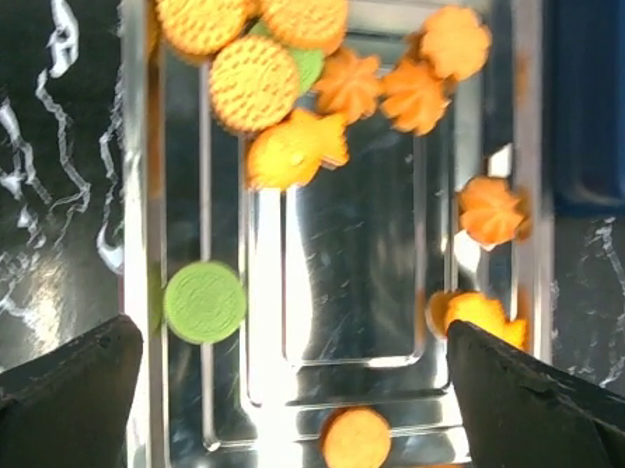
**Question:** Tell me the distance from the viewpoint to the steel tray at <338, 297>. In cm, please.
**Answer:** 32.3 centimetres

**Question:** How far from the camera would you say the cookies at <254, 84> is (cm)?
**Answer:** 29.5 centimetres

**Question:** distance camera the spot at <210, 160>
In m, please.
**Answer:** 0.305 metres

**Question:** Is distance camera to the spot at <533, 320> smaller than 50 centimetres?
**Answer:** yes

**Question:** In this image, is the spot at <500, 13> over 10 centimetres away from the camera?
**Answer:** yes

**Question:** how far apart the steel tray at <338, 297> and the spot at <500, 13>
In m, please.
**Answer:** 0.209 metres

